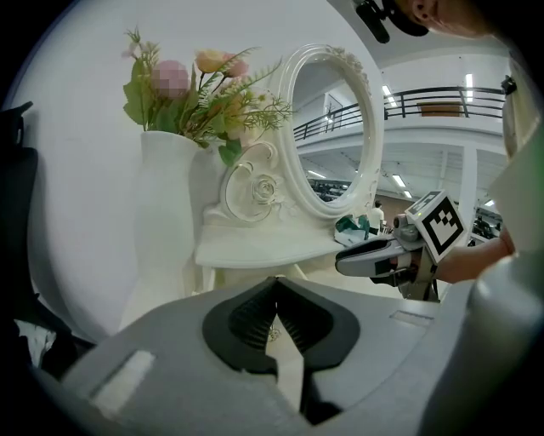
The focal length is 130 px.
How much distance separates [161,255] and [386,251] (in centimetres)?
30.1

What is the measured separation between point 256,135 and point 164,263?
284 mm

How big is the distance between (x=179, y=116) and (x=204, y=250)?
0.18 meters

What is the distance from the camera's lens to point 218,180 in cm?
27.4

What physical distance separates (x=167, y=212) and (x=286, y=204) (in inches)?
10.38

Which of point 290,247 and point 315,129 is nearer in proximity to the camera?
point 290,247

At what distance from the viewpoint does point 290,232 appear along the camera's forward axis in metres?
0.34

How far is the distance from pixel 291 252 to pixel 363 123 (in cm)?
68.9

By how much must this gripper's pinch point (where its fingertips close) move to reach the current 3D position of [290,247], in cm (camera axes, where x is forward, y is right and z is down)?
(13.9, 2.6, 0.9)

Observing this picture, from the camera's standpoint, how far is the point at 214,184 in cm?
27.1

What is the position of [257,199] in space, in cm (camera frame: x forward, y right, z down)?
(28.1, -3.4, -3.5)

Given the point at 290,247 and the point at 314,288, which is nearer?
the point at 314,288

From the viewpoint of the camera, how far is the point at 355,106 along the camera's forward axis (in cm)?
251.3

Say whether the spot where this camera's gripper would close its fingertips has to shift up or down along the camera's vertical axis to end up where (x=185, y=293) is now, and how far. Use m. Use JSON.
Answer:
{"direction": "down", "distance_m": 0.066}

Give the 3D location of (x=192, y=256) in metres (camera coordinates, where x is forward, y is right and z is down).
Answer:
(0.166, -0.118, 0.060)

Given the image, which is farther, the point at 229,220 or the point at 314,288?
the point at 229,220

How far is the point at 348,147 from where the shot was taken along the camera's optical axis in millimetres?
2673

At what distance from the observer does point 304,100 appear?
3.50 meters

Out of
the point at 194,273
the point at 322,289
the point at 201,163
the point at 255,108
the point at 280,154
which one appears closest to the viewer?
the point at 322,289

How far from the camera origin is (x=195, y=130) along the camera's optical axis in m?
0.14

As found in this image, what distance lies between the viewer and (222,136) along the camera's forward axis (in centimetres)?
15.8

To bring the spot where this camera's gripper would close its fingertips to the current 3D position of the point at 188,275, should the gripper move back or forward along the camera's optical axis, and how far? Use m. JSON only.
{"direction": "forward", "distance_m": 0.049}

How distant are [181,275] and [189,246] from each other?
0.142 feet

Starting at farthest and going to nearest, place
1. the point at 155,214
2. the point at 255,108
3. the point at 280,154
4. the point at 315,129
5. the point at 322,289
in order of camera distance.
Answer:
the point at 315,129
the point at 280,154
the point at 255,108
the point at 155,214
the point at 322,289

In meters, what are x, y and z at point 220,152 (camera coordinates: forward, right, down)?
(0.164, -0.074, -0.089)

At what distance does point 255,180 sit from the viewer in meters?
0.28

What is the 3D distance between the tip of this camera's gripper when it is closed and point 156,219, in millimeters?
155
